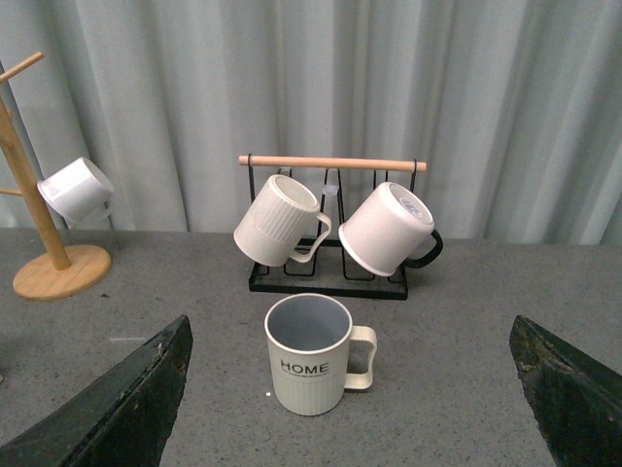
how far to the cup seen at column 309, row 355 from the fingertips 25.0cm
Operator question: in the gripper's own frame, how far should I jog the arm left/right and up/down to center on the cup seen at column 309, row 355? 1.0cm to the left / 18.8cm down
